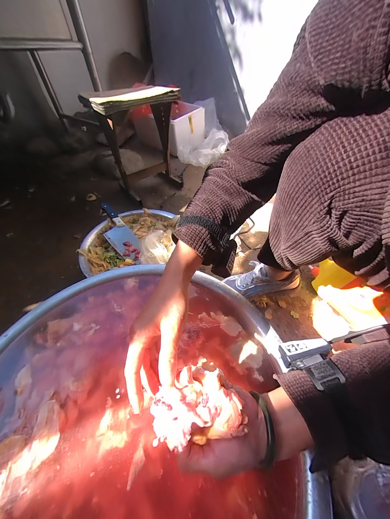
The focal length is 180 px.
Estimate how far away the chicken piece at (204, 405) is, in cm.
20.2
